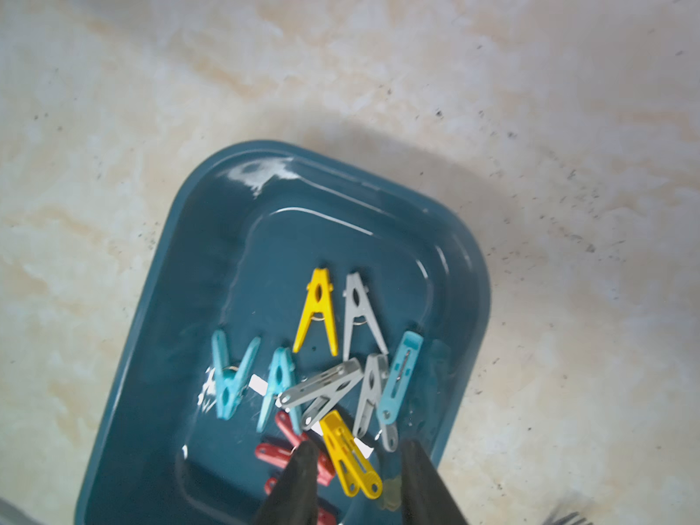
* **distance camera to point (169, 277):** 15.3 centimeters
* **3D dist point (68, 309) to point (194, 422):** 12.3 centimeters
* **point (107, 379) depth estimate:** 22.3 centimeters
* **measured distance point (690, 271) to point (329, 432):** 26.7 centimeters
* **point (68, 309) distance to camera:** 22.5 centimeters
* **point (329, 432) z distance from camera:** 19.6 centimeters
